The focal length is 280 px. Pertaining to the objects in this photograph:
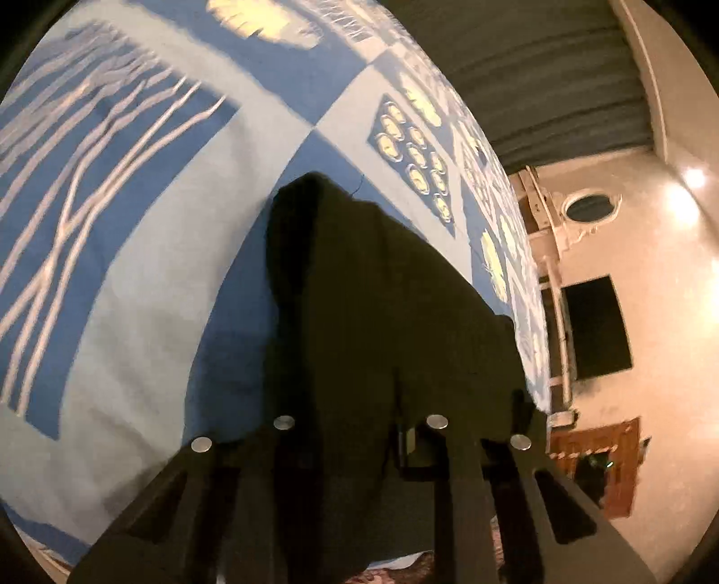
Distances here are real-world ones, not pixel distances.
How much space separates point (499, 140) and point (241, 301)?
335.4cm

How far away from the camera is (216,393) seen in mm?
81

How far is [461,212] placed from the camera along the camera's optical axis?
0.35 metres

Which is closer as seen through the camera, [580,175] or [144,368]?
[144,368]

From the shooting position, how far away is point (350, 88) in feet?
0.69

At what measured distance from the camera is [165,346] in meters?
0.07

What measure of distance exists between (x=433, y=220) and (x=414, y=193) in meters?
0.03

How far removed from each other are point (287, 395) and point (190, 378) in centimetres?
3.8

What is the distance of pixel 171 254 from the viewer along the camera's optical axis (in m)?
0.08

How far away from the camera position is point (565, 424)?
1.40m

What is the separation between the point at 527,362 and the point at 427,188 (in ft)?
1.55

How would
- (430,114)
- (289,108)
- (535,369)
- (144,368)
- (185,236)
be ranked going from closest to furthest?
(144,368), (185,236), (289,108), (430,114), (535,369)

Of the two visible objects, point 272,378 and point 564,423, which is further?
point 564,423

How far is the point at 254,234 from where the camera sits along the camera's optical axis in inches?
4.20

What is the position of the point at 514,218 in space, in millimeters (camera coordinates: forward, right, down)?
(983, 642, -344)

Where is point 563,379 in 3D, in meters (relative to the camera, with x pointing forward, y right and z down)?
(1.493, 1.433, 0.558)

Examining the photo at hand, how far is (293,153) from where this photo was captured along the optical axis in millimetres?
134

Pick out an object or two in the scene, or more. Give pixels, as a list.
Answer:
- folded black pants (368,315)
